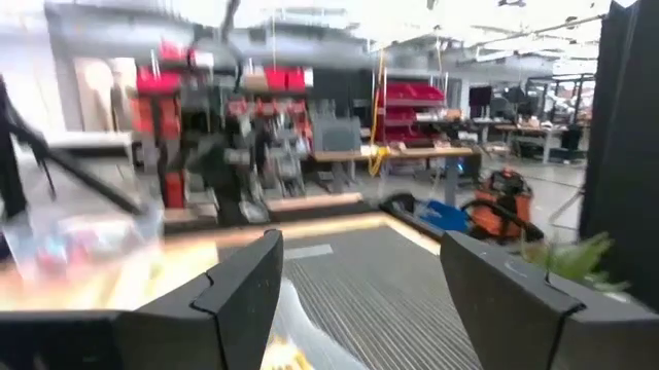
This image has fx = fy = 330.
Could you estimate how far the spot at pixel 361,172 is from the camera? In centimetres, please. Format: JSON
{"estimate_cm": 456}

the camera and the spot at pixel 301,231 less than 30 cm apart? Format: JSON
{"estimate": false}

From where the camera sits, does the spot at pixel 110,15 lie nearer than the spot at pixel 565,213? Format: JSON
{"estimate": false}

Range to the spot at pixel 107,21? In centimetres, please. Format: JSON
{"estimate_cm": 386}

Can you tell me whether the spot at pixel 547,137 or the spot at pixel 598,134 is closer to the camera? Format: JSON
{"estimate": "spot at pixel 598,134"}

Any idea how far the spot at pixel 598,134 is from the spot at pixel 301,231? In centimetres, please. Format: JSON
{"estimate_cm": 252}

Please determine how far apart the spot at pixel 110,15 and the spot at pixel 565,213 are. In centimetres, please. Format: JSON
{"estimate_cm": 552}

